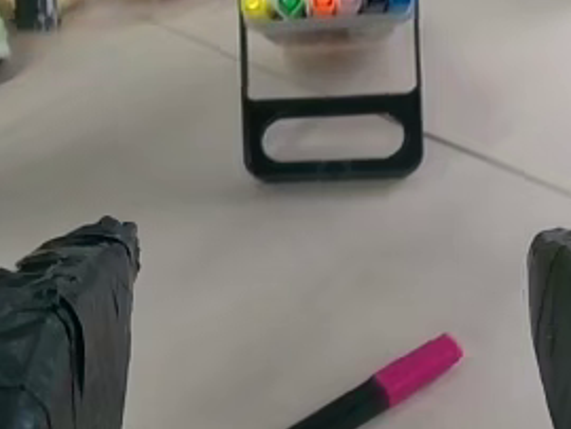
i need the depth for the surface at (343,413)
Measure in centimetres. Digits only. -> 24.5
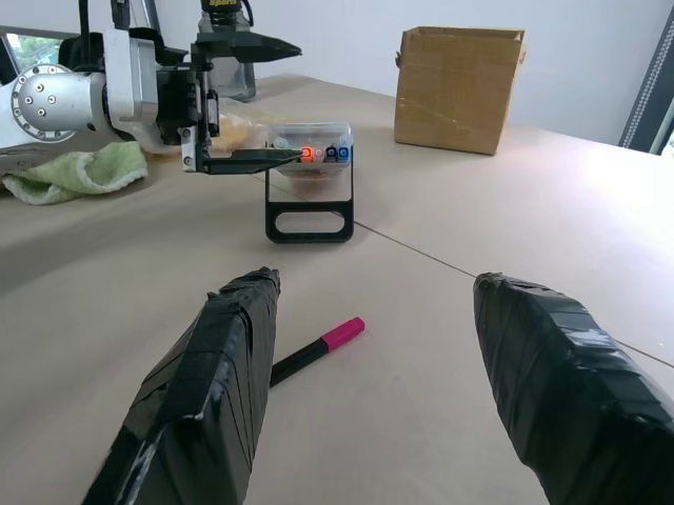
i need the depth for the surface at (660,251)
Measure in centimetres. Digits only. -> 33.7
